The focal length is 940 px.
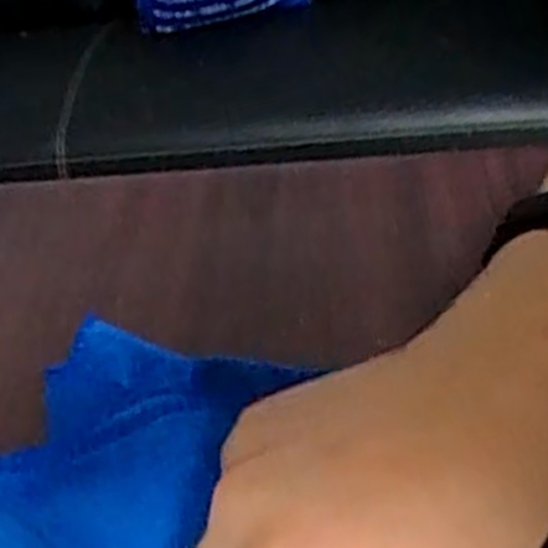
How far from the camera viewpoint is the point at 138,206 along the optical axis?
22.47 inches

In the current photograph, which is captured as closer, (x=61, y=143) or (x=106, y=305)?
(x=106, y=305)

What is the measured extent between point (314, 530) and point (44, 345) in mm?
295

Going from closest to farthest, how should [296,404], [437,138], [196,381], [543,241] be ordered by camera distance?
[296,404] → [543,241] → [196,381] → [437,138]

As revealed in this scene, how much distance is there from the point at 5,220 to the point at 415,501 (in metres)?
0.389

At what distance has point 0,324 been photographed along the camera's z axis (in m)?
0.498

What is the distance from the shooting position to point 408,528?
8.96 inches

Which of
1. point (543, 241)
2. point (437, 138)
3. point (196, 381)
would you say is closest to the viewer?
point (543, 241)

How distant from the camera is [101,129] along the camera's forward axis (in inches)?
56.22

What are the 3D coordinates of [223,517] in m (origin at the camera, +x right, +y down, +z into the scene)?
(-0.013, 0.061, 0.237)

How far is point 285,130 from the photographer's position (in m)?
1.388

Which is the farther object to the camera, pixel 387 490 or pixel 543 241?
pixel 543 241

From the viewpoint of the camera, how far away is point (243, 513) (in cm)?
23.2

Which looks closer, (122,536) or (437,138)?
(122,536)

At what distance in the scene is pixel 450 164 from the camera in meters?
0.554

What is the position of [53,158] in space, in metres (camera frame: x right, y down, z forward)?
(-0.338, -0.178, 1.440)

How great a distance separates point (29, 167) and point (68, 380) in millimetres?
1076

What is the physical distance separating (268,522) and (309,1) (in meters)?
1.435

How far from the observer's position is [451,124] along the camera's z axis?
139.0cm

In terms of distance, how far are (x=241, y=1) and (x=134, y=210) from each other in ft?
3.617

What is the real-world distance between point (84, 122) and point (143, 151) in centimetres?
9.8

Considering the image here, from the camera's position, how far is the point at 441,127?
1367 mm

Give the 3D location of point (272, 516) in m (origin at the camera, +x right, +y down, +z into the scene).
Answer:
(0.000, 0.058, 0.229)
